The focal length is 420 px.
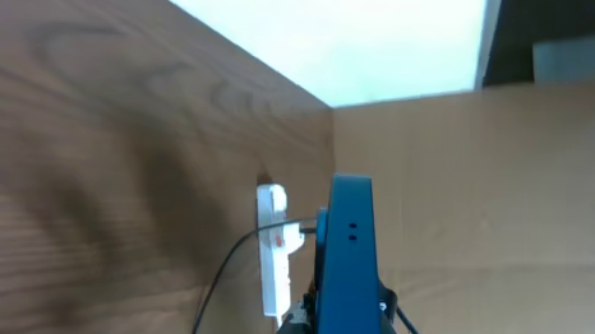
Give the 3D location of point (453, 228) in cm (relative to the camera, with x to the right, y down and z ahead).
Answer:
(37.2, 14.7, 94.7)

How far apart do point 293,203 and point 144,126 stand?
0.408 meters

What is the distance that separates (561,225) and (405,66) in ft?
1.634

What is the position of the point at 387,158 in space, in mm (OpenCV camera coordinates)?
(227, -20, 1027)

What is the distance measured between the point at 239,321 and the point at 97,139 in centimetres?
32.6

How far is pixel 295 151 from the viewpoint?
837mm

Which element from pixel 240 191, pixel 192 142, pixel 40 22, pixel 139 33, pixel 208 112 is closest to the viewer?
pixel 40 22

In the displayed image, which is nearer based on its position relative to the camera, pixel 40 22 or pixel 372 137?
pixel 40 22

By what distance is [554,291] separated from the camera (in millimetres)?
848

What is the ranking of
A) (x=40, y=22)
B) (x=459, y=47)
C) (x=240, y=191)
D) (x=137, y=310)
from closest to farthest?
(x=40, y=22)
(x=137, y=310)
(x=240, y=191)
(x=459, y=47)

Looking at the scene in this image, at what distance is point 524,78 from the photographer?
91.3 cm

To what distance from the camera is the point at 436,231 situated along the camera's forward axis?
963 mm

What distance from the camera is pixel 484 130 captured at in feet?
3.063

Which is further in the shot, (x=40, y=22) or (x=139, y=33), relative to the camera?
(x=139, y=33)

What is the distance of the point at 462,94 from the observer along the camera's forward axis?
96.2cm

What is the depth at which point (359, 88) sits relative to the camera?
92.4 cm

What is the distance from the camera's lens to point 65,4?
1.212 feet

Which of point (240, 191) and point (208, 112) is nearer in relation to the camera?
point (208, 112)

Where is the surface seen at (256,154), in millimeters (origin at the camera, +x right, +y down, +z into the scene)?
(-64, -19, 678)

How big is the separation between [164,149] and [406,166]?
2.222 ft

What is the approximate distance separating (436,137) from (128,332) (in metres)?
0.797

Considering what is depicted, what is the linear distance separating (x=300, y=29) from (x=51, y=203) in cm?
39.2

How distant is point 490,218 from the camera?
0.914m
